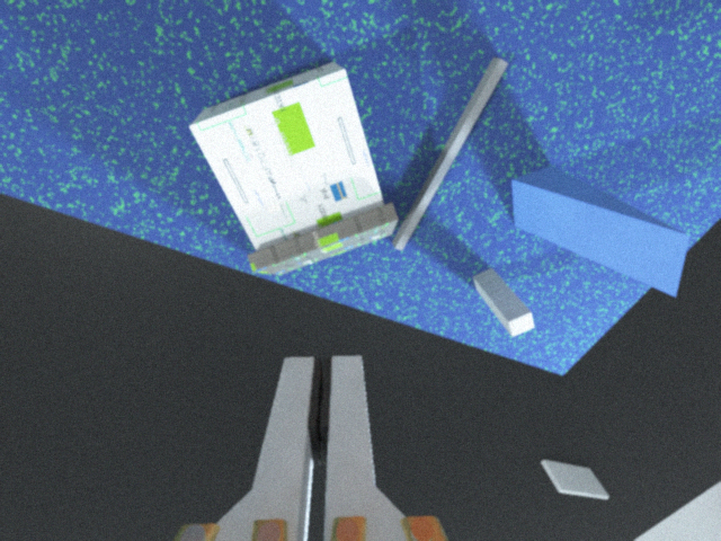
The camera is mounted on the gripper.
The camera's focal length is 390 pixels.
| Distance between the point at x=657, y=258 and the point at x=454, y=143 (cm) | 18.5 |
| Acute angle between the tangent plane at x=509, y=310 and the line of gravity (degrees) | 0 |
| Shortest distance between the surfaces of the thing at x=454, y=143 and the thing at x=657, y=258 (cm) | 7.7 |
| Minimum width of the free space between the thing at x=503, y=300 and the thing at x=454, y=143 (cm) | 10.5 |
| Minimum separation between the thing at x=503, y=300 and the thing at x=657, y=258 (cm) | 5.5 |
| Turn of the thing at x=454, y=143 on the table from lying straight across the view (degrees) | 64 |
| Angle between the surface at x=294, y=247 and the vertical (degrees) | 54 |
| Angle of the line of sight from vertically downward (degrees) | 34 |
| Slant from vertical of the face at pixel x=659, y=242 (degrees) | 15 |
